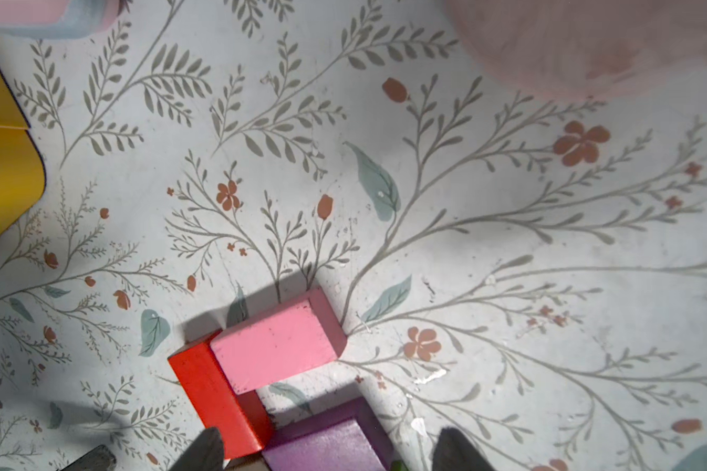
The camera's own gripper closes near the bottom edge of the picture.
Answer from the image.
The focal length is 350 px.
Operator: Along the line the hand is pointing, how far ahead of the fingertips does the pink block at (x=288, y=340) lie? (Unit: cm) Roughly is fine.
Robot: 6 cm
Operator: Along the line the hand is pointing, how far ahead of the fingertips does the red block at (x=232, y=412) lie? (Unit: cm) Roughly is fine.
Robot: 6 cm
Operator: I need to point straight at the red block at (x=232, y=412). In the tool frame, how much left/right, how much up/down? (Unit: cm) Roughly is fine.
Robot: left by 5 cm and down by 6 cm
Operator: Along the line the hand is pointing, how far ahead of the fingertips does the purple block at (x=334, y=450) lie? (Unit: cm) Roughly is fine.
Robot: 5 cm
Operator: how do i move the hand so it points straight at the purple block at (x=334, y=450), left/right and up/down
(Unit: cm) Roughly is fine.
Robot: left by 0 cm and down by 7 cm
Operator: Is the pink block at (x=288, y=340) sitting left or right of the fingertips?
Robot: left
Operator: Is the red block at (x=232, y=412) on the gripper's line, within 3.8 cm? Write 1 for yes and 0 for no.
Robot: 0
